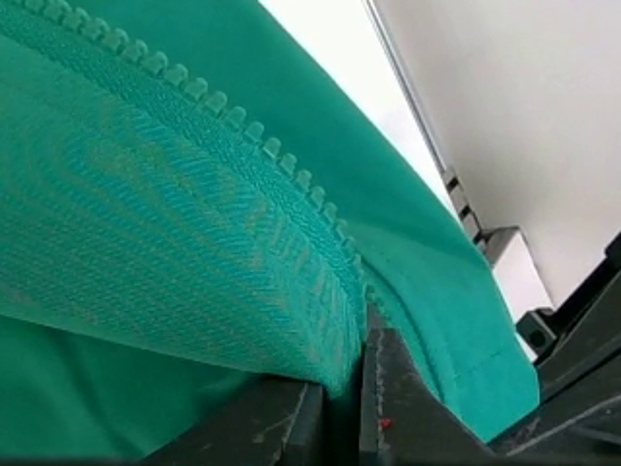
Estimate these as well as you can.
- Fingertips: closer than 4 centimetres to the green zipper teeth at <130, 53>? Answer yes or no.
= no
